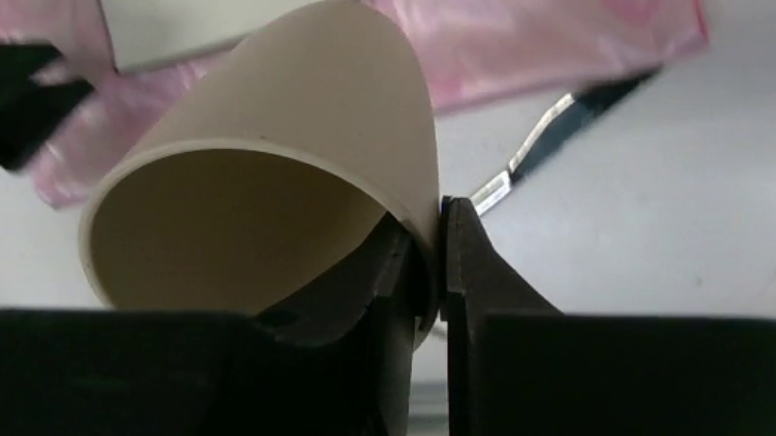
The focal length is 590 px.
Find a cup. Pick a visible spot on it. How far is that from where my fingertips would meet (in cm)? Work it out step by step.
Where the fingertips would meet: at (434, 210), depth ≈ 14.9 cm
Cup: at (266, 185), depth ≈ 17.7 cm
Ahead = object depth - fingertip depth = 17.7 - 14.9 = 2.8 cm
Right of the fingertips ≈ -5.2 cm
Down from the fingertips ≈ -0.4 cm
Distance = sqrt(ahead^2 + right^2 + down^2) = sqrt(2.8^2 + (-5.2)^2 + (-0.4)^2) = 5.9 cm
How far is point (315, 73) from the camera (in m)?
0.133
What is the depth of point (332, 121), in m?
0.118
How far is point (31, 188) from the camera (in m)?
0.522
